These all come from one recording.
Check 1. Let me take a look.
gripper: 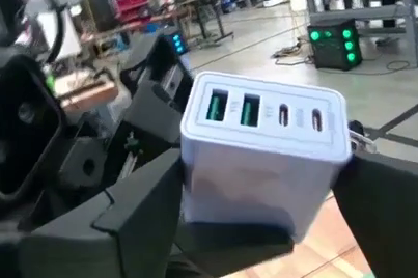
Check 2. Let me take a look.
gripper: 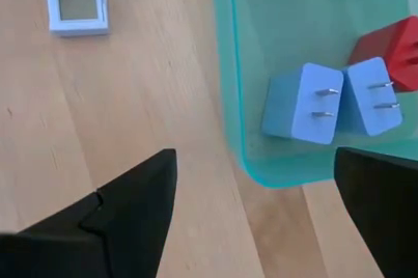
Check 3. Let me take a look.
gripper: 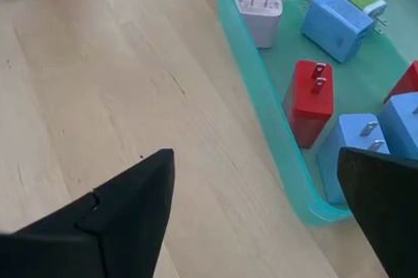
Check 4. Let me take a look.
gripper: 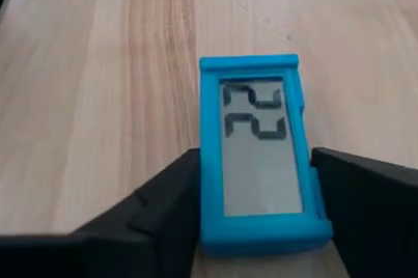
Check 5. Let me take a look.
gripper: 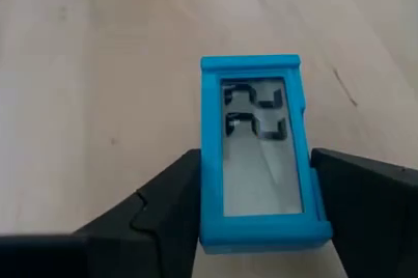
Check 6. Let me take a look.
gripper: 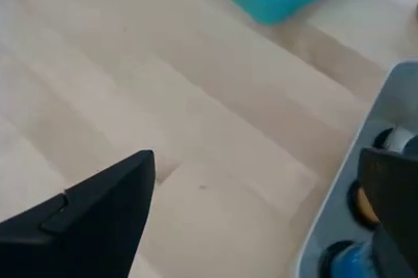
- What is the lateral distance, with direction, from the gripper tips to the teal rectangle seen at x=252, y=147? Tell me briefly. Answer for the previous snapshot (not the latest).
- Around 0.4 centimetres left.
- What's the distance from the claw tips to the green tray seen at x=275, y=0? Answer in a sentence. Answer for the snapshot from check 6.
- The green tray seen at x=275, y=0 is 25.8 centimetres away.
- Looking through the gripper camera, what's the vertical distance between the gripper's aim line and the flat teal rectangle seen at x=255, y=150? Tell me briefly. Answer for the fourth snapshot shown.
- Estimate: 0.8 centimetres up.
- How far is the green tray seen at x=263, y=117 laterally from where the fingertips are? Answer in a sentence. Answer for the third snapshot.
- It's 1.7 centimetres right.
